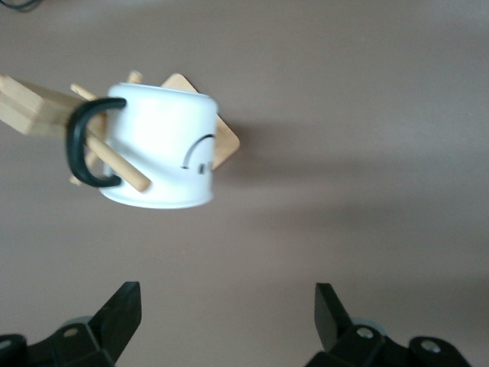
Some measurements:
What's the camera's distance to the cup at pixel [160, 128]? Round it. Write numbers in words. Twenty-two centimetres.
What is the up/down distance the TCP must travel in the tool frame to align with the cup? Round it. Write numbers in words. Ten centimetres up.
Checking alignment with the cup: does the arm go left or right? Left.
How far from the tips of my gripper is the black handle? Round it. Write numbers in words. Fifteen centimetres.
